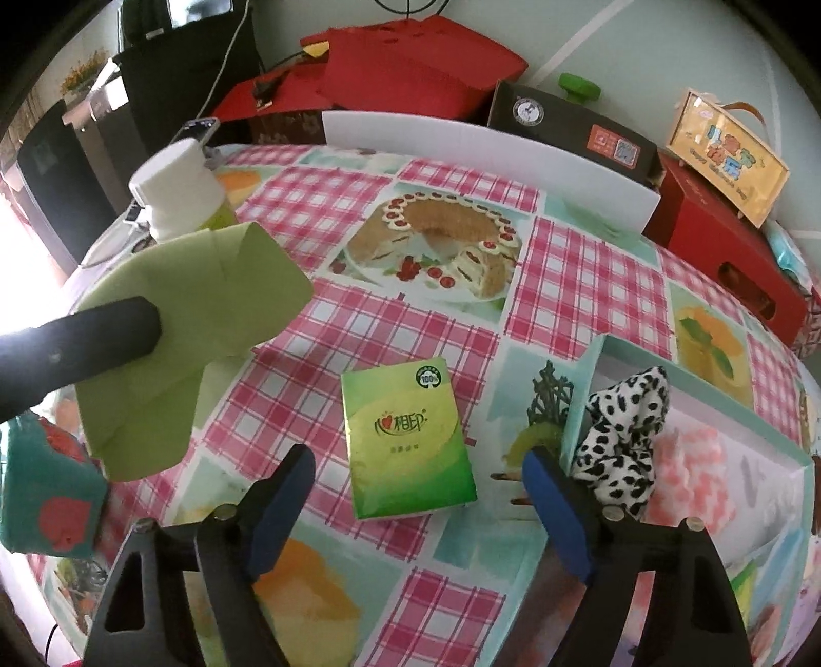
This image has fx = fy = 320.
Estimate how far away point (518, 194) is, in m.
0.235
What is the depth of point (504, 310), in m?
0.178
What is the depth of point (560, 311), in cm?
17.9
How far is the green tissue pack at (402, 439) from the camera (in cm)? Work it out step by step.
Physical span ≈ 4.4 cm
Opposite edges: (348, 448), (460, 430)
Span in the image = √((460 - 348)² + (448 - 430)²) = 113 px
Distance = focal length · physical span / span in the image = 320 · 4.4 / 113 = 12.5 cm
